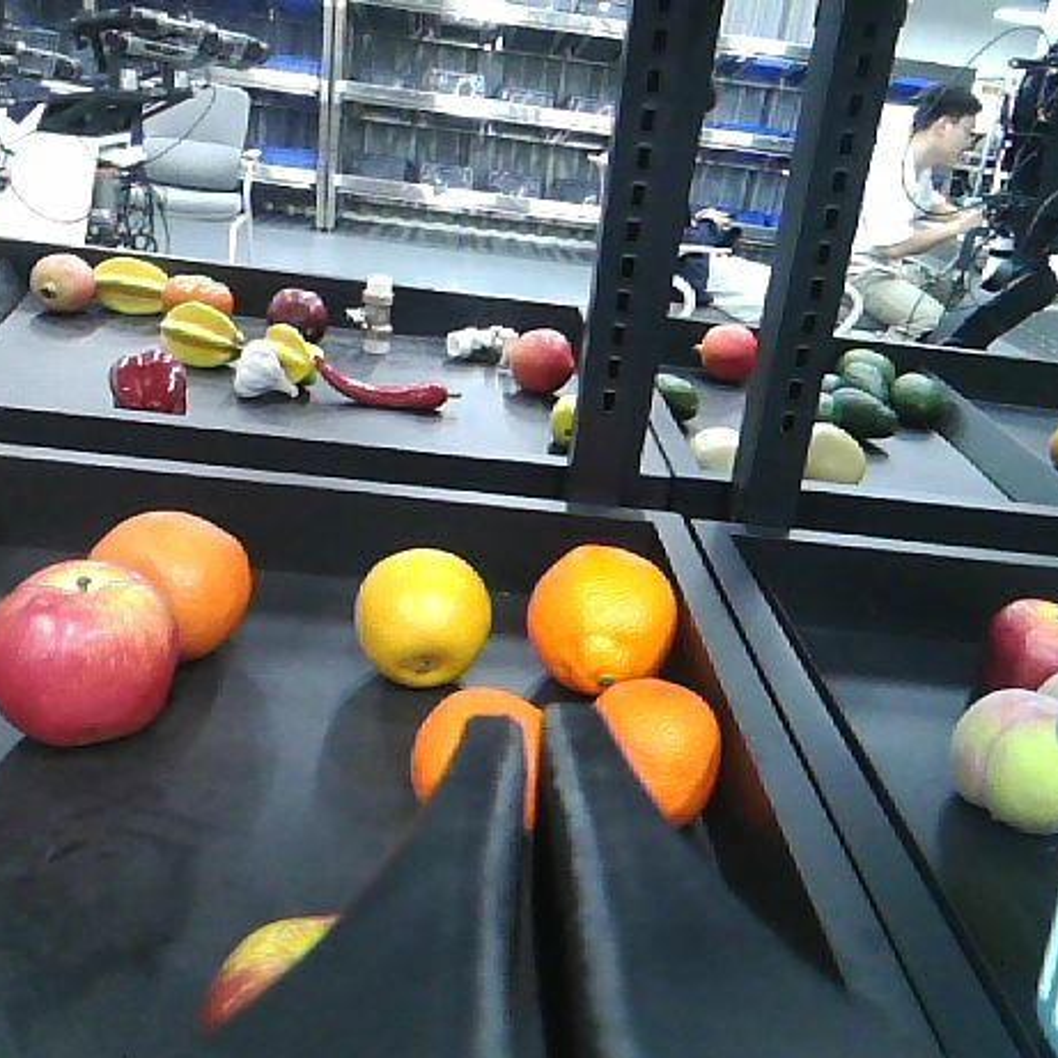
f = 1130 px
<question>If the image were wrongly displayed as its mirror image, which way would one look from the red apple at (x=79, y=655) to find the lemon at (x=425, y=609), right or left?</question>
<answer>Left</answer>
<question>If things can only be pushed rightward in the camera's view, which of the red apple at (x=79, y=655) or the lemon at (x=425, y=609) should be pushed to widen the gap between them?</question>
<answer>The lemon</answer>
